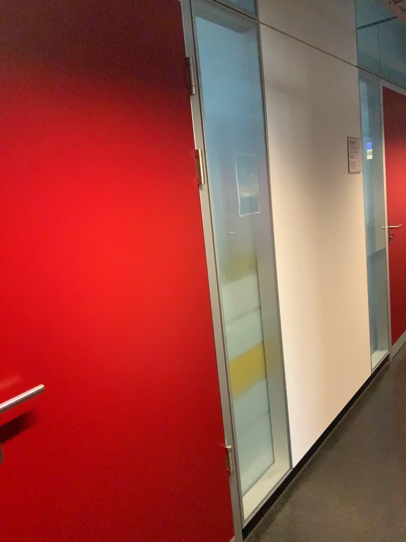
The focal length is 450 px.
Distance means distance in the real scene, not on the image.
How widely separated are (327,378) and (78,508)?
1742mm

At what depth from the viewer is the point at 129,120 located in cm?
134

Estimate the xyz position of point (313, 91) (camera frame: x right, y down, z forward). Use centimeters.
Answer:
(59, -92, 238)

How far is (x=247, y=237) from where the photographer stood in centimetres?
205

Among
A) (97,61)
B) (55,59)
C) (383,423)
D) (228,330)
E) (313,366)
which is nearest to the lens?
(55,59)

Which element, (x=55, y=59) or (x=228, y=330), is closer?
(x=55, y=59)

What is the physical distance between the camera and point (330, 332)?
8.55 ft

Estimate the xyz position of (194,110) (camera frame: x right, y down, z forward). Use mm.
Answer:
(-27, -545, 1585)

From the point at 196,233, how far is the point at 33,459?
0.88m

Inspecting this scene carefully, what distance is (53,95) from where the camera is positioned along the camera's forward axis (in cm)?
113

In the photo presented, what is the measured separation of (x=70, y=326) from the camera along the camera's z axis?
46.7 inches

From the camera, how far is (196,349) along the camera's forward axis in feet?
5.36

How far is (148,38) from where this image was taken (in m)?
1.39

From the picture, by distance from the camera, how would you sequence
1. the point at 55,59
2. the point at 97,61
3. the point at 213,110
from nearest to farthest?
the point at 55,59
the point at 97,61
the point at 213,110

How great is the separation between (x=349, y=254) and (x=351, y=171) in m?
0.52

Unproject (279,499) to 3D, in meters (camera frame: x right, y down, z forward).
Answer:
(0.36, 1.10, 2.12)

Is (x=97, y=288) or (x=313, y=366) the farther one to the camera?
(x=313, y=366)

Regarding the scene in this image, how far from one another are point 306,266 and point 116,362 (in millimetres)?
1326

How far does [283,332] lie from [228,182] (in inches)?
30.0

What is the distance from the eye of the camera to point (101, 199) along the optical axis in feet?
4.13

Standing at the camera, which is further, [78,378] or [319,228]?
[319,228]

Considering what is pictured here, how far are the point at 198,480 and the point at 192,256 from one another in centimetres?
82

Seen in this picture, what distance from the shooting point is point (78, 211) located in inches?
47.2
